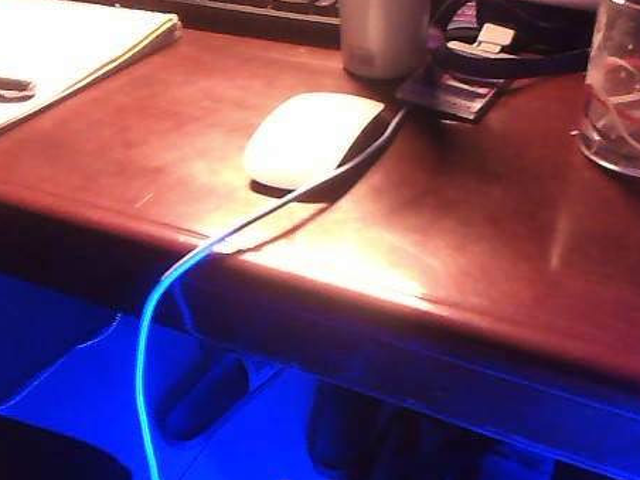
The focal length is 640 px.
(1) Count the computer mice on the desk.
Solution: There is one computer mouse on the desk.
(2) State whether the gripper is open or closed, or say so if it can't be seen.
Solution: No gripper is visible in this photo, so it can't be told whether it is open or closed.
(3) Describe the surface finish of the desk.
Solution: The desk has a smooth, glossy reddish-brown finish with a bright patch of reflected light.
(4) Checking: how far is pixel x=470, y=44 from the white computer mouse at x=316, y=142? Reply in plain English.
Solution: They're about 19.8 cm apart.
